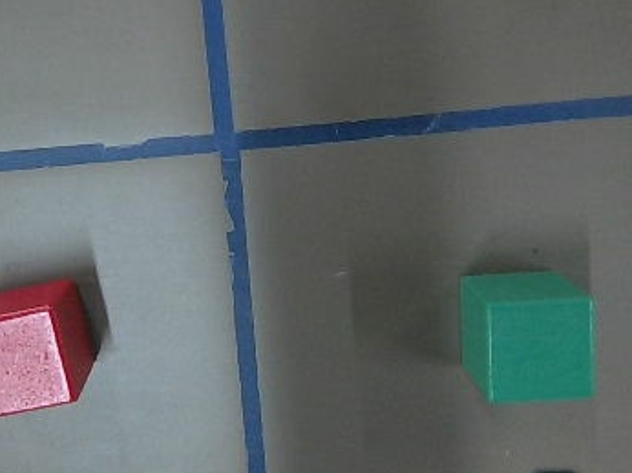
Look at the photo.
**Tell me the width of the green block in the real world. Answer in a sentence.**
It's about 6.1 cm across.

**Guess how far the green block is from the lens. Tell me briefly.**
Looks like 38.9 cm.

